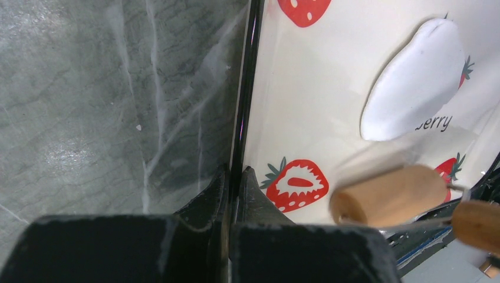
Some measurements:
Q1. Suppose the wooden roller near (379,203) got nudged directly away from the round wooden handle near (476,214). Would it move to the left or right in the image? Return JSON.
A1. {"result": "left"}

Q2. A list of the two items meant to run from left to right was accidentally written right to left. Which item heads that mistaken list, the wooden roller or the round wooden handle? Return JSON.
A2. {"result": "the round wooden handle"}

